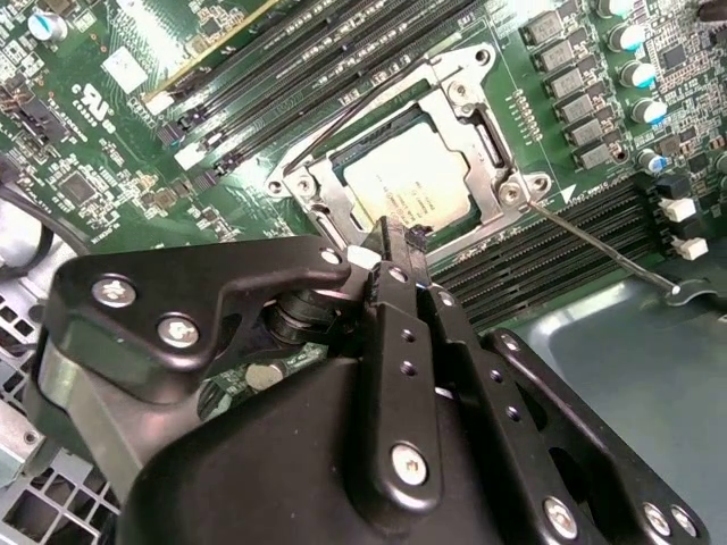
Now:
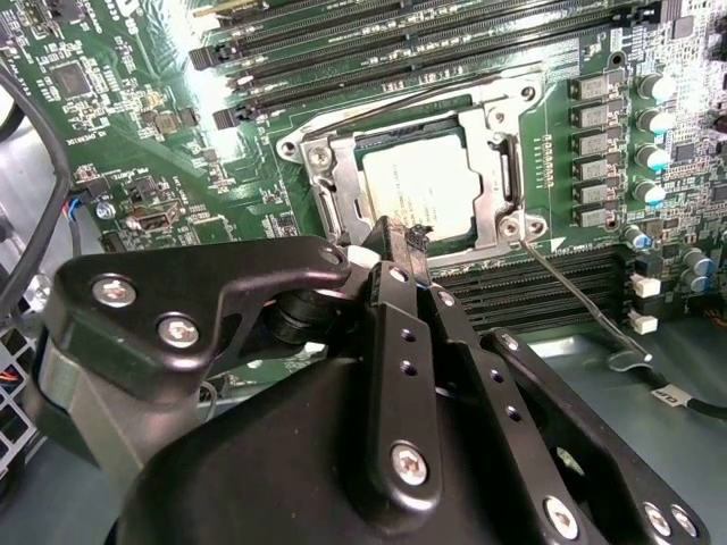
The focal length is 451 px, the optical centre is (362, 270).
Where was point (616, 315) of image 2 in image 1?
[658, 247]
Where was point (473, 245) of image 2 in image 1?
[479, 222]
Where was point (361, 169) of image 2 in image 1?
[346, 184]
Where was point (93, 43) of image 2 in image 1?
[84, 152]
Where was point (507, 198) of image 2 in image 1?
[497, 165]
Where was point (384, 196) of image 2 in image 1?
[376, 203]
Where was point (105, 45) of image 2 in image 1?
[93, 150]
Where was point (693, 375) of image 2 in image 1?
out of view
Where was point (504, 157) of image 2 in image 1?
[480, 127]
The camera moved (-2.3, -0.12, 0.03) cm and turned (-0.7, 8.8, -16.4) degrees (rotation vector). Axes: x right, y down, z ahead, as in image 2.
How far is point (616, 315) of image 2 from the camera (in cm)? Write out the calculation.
Match in image 1: (658, 247)
Lens distortion: small
Corrected for the turn = (658, 247) rotated by (0.7, -8.8, 16.4) degrees = (564, 312)
Shift in x = 564 − 616 = -52 px
Pixels from centre = 564 − 362 = 202 px
Depth = (focal length × move right − pixels from centre × move ahead) ÷ shift = (451 × (-2.3) − 202 × 0.03) ÷ (-52) = (-1037.3 − 6.06) ÷ (-52) = -1043.36 ÷ (-52) = 20.1 cm
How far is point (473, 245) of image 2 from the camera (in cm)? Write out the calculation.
Match in image 1: (479, 222)
Lens distortion: small
Corrected for the turn = (479, 222) rotated by (0.7, -8.8, 16.4) degrees = (418, 242)
Shift in x = 418 − 473 = -55 px
Pixels from centre = 418 − 362 = 56 px
Depth = (focal length × move right − pixels from centre × move ahead) ÷ shift = (451 × (-2.3) − 56 × 0.03) ÷ (-55) = (-1037.3 − 1.68) ÷ (-55) = -1038.98 ÷ (-55) = 18.9 cm
